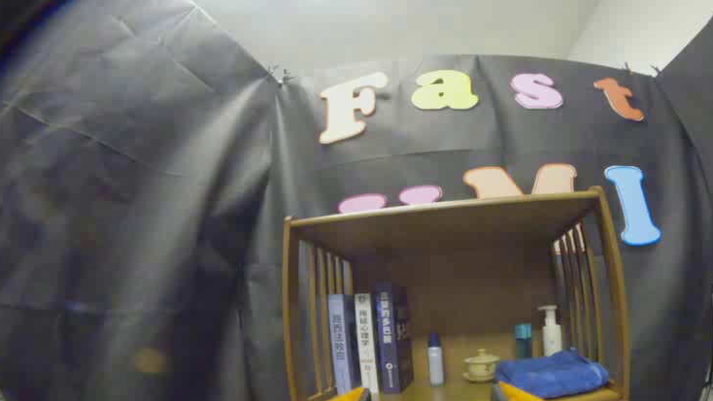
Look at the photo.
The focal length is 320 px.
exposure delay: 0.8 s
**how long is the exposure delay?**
The exposure delay is 0.8 s.

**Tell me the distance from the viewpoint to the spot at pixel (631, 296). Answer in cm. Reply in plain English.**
Depth: 62.5cm.

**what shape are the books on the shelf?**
upright rectangles

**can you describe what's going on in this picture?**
a wooden shelf with slatted sides stands in front of black sheeting, holding a few upright books, some bottles, a small lidded pot and a folded blue cloth. big colourful letters are stuck on the sheeting above and behind it, with the top row reading "Fast". the tips of two orange gripper fingers just show at the bottom edge.

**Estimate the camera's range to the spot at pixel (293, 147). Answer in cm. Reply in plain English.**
Roughly 119.6cm from the viewpoint.

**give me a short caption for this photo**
A wooden shelf of books and toiletries sits beneath colourful letters on a black backdrop.

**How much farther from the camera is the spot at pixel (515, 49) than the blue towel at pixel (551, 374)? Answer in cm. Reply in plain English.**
The gap is 109.9cm.

